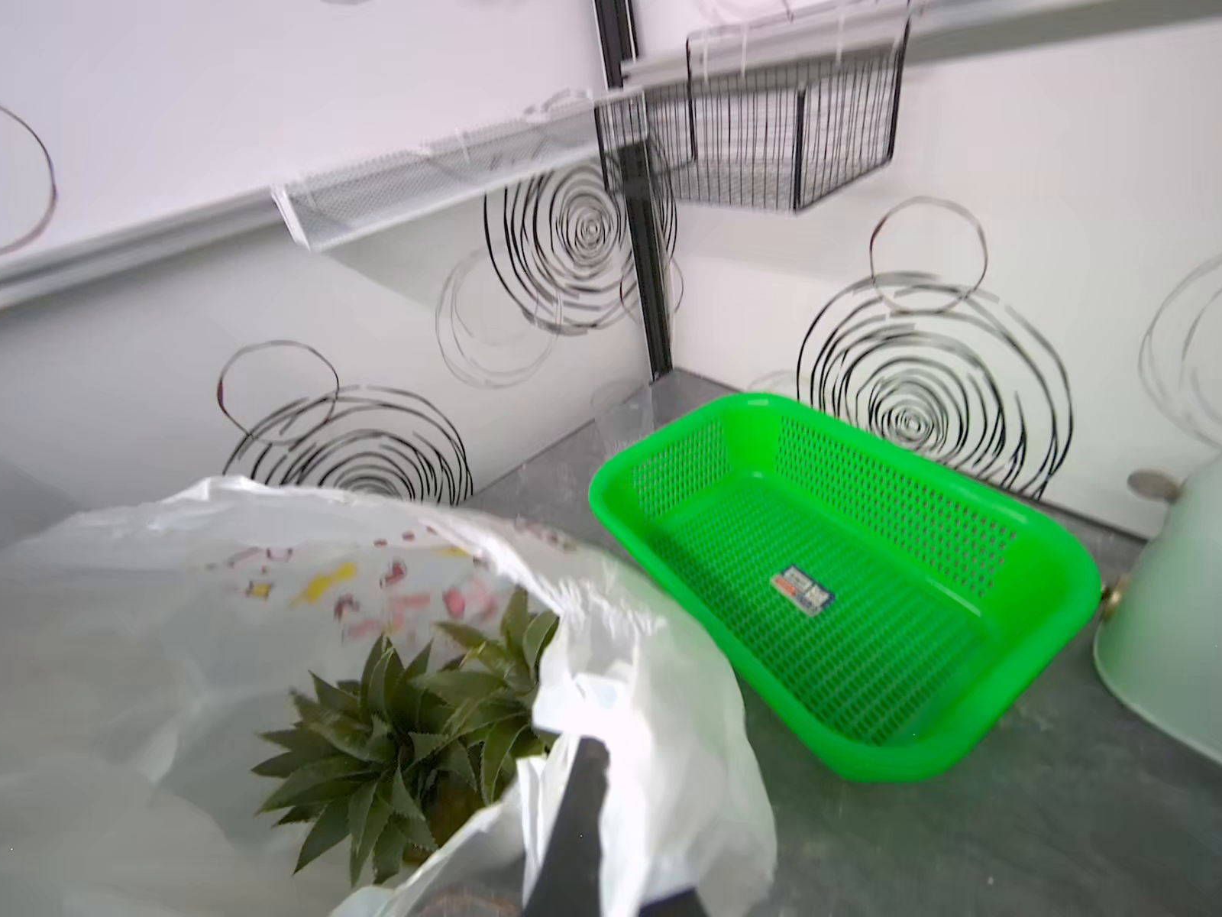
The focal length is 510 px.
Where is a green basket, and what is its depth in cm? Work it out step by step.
Pixel: (887, 594)
Endpoints: (705, 406), (1006, 708)
Apparent span = √((1006 - 705)² + (708 - 406)²) = 426 px
Physical span ≈ 37.7 cm
Distance = focal length · physical span / apparent span = 510 · 37.7 / 426 = 45.1 cm
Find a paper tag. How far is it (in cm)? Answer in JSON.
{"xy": [806, 594], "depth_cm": 49.6}
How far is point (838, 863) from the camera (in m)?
0.339
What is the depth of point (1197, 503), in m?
0.314
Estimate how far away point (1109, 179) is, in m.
0.422
